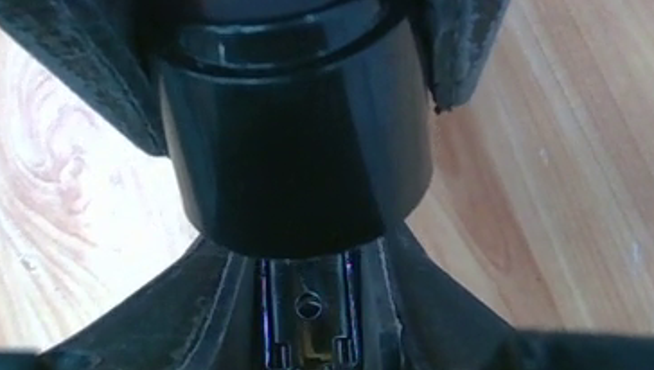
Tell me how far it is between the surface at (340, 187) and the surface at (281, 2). 2.1 cm
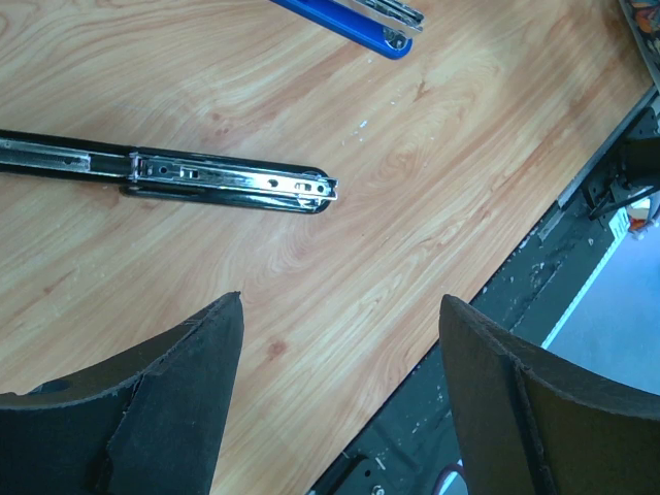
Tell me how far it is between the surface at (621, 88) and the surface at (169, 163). 60.2 cm
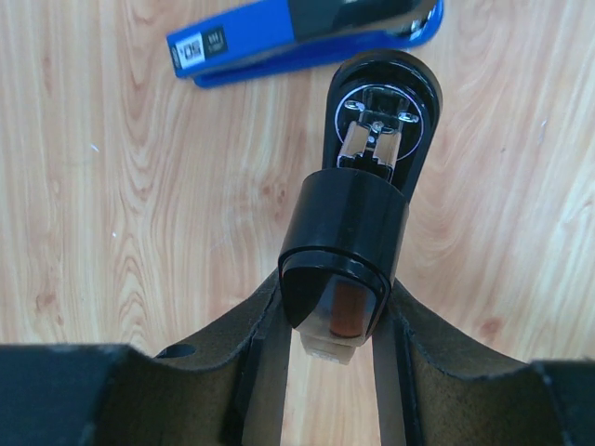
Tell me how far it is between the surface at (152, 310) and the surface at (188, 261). 5.7 cm
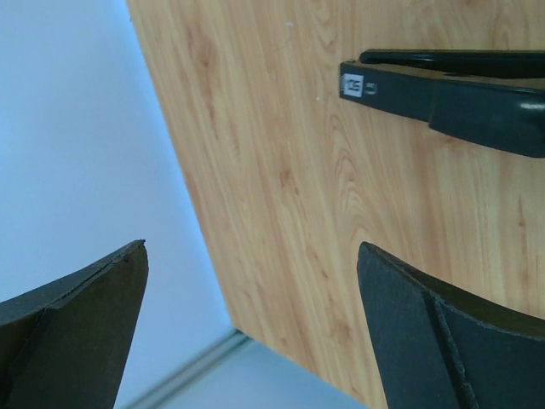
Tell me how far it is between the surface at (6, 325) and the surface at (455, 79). 19.1 cm
